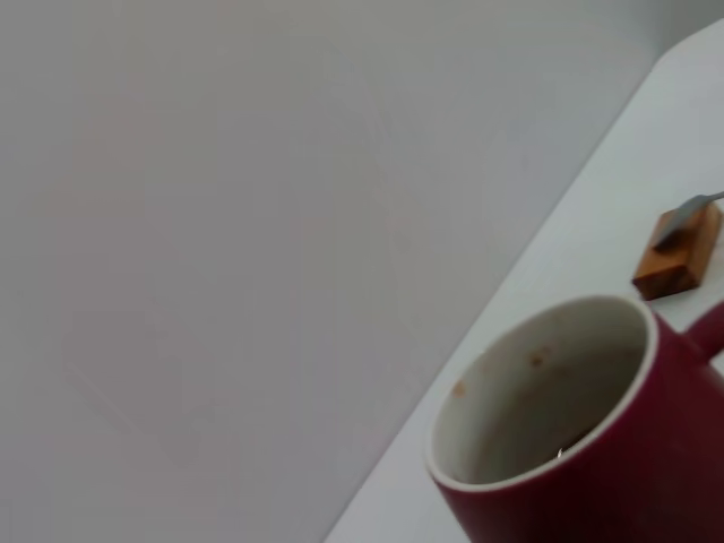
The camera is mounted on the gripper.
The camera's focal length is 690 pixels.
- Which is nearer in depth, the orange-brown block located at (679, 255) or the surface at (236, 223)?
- The orange-brown block located at (679, 255).
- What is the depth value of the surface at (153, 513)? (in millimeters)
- 367 mm.
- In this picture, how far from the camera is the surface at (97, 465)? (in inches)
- 13.9 in.
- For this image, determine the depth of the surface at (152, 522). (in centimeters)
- 36.6 cm.
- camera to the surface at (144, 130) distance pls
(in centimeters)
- 37.8 cm.
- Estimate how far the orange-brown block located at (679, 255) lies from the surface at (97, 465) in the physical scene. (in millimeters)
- 313 mm.
